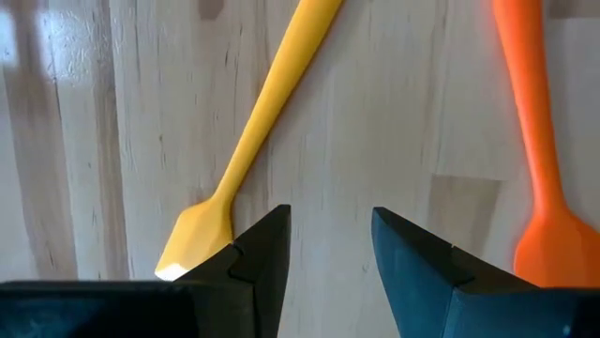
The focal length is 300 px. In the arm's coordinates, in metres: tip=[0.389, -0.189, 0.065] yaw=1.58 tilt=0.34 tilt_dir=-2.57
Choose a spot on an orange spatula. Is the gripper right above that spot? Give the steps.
Orange spatula: pixel (557, 256)
Going straight down, the gripper lands at: (340, 201)
Offset right in the picture ≈ 0.097 m
Offset up in the picture ≈ -0.020 m
Picture right, in the arm's axes = (cos(yaw), sin(yaw)) = (cos(1.58), sin(1.58)) = (-0.009, 1.000)
Picture up, in the arm's axes = (-sin(yaw), cos(yaw)) = (-1.000, -0.009)
Move = offset right × picture right + offset up × picture up = 0.097 × (-0.009, 1.000) + (-0.020) × (-1.000, -0.009) = (0.019, 0.097) m
New position = tip + move = (0.389, -0.189) + (0.019, 0.097) = (0.408, -0.092) m
Distance to move = √(0.019² + 0.097²) = 0.099 m
Lined up (within 0.02 m)? 0.099 ≥ 0.02, so no
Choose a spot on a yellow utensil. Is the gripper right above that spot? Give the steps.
Yellow utensil: pixel (201, 235)
Going straight down, the gripper lands at: (340, 201)
Offset right in the picture ≈ -0.079 m
Offset up in the picture ≈ -0.021 m
Picture right, in the arm's axes = (cos(yaw), sin(yaw)) = (cos(1.58), sin(1.58)) = (-0.009, 1.000)
Picture up, in the arm's axes = (-sin(yaw), cos(yaw)) = (-1.000, -0.009)
Move = offset right × picture right + offset up × picture up = -0.079 × (-0.009, 1.000) + (-0.021) × (-1.000, -0.009) = (0.022, -0.079) m
New position = tip + move = (0.389, -0.189) + (0.022, -0.079) = (0.411, -0.268) m
Distance to move = √(0.022² + (-0.079)²) = 0.082 m
Lined up (within 0.02 m)? 0.082 ≥ 0.02, so no
